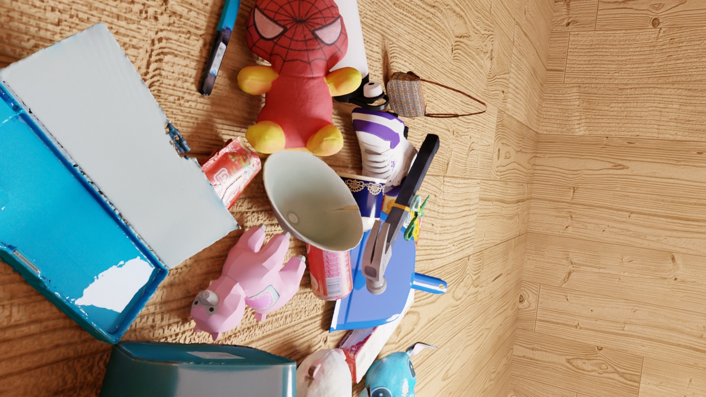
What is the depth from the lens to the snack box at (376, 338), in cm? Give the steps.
Opposite edges: (414, 290), (352, 378)
Physical size across the view ≈ 21.9 cm
Apparent size = √((414 − 352)² + (378 − 290)²) = 108 px
Focal length ≈ 510 px
Distance = focal length × physical size / apparent size = 510 × 21.9 / 108 = 103.4 cm
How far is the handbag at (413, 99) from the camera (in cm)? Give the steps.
Opposite edges: (391, 76), (484, 112)
Physical size across the view ≈ 18.8 cm
Apparent size = √((484 − 391)² + (112 − 76)²) = 100 px
Distance = focal length × physical size / apparent size = 510 × 18.8 / 100 = 95.9 cm
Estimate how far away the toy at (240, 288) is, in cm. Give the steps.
Opposite edges: (290, 236), (212, 338)
Physical size across the view ≈ 16.0 cm
Apparent size = √((290 − 212)² + (338 − 236)²) = 128 px
Distance = focal length × physical size / apparent size = 510 × 16.0 / 128 = 63.8 cm
